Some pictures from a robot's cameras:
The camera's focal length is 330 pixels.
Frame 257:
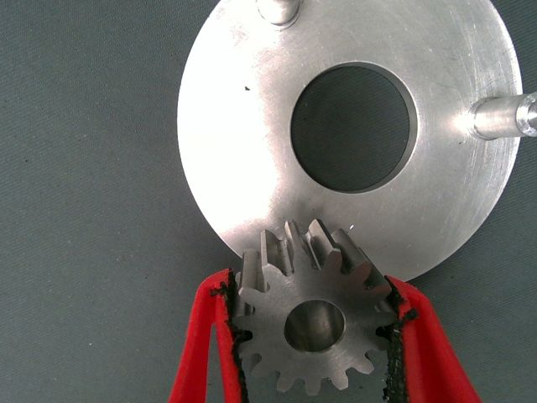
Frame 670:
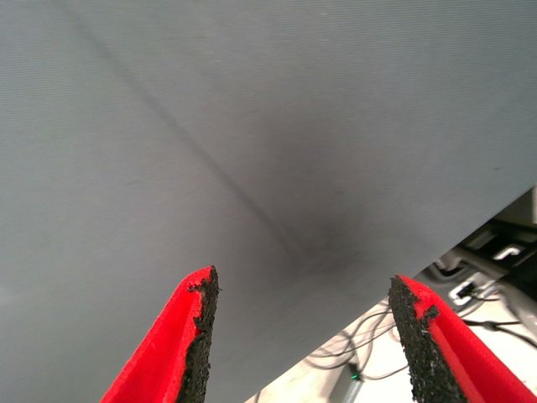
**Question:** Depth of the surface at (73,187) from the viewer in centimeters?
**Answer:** 19.8 centimeters

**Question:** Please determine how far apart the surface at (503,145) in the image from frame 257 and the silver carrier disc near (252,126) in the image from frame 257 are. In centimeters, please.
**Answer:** 9.9 centimeters

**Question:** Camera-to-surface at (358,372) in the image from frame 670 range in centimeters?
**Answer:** 124.1 centimeters

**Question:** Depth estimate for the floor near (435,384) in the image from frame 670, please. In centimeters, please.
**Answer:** 6.9 centimeters

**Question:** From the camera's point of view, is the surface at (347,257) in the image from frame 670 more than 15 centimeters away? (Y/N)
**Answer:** Y

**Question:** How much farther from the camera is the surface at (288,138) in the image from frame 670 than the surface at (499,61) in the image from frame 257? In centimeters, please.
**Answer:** 7.9 centimeters

